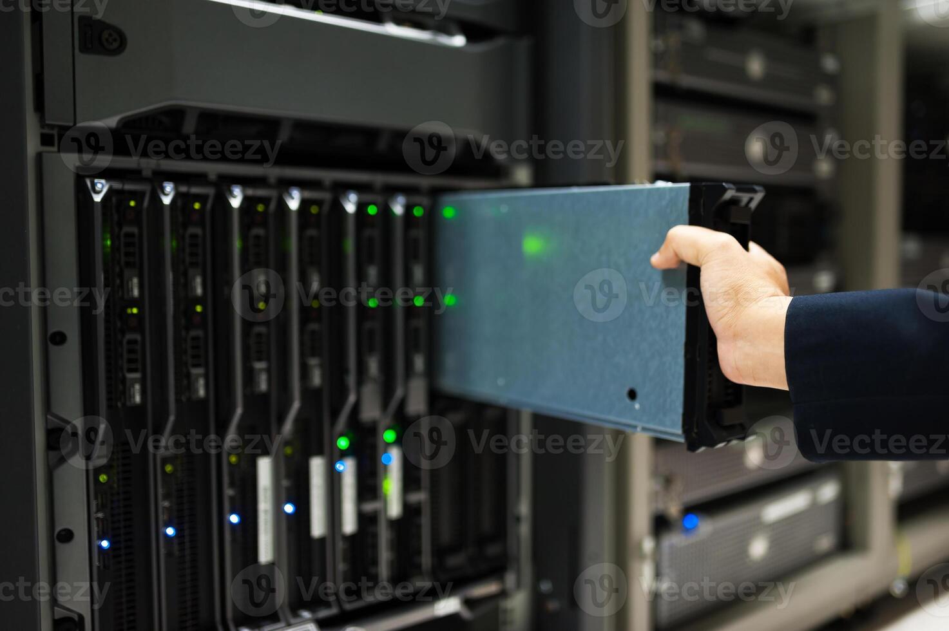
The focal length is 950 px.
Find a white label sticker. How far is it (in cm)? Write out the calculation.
Location: (265, 510)
Opposite edges: (265, 456), (265, 563)
Apparent span = 563 − 456 = 107 px
True span ≈ 8.8 cm
Distance from the camera = focal length × true span ÷ apparent span = 950 × 8.8 ÷ 107 = 78.1 cm
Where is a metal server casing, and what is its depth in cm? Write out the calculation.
Location: (587, 306)
Opposite edges: (437, 254), (741, 391)
Apparent span = √((741 − 437)² + (391 − 254)²) = 333 px
True span ≈ 25.5 cm
Distance from the camera = focal length × true span ÷ apparent span = 950 × 25.5 ÷ 333 = 72.7 cm
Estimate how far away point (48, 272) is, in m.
0.68
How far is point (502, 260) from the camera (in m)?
0.81
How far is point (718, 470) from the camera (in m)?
1.00
